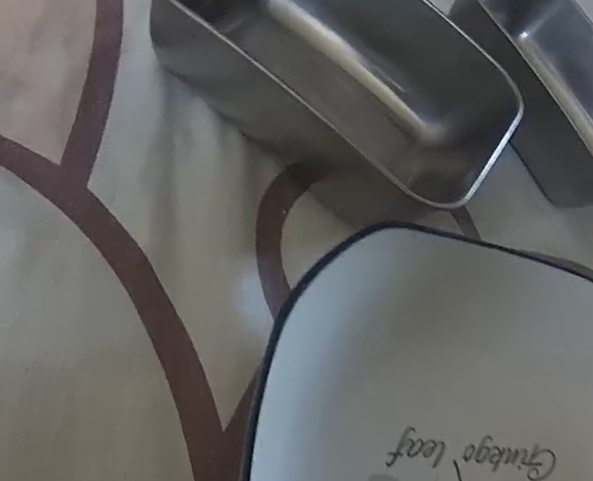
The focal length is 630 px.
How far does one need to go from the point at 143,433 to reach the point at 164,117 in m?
0.119

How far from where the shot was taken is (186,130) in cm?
23.3

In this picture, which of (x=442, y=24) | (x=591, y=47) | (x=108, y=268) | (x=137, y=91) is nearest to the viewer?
(x=108, y=268)

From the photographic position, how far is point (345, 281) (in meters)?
0.175

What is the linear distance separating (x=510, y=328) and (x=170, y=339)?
0.114 meters

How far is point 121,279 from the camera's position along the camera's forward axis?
0.641 ft

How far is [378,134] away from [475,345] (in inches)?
4.31

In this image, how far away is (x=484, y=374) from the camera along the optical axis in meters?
0.204

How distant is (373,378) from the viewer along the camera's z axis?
0.606 feet

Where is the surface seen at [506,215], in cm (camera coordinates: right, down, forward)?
(9.9, -1.5, 28.8)

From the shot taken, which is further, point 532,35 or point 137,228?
point 532,35

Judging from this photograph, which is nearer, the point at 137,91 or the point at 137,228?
the point at 137,228

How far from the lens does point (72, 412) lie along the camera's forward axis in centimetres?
17.0

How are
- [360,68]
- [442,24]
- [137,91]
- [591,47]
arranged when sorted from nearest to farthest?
[137,91] → [442,24] → [360,68] → [591,47]

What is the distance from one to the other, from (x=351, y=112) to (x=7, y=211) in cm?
15.0

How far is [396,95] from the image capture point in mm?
285

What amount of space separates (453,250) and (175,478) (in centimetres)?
11.1

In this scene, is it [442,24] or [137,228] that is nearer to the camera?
[137,228]

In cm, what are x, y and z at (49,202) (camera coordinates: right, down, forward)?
(-8.1, -1.5, 19.8)

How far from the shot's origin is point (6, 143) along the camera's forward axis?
20.2 centimetres

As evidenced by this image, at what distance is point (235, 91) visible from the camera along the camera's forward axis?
220 millimetres

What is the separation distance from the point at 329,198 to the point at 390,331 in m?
0.069

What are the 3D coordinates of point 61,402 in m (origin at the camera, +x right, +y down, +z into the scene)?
(-0.069, 0.045, 0.170)
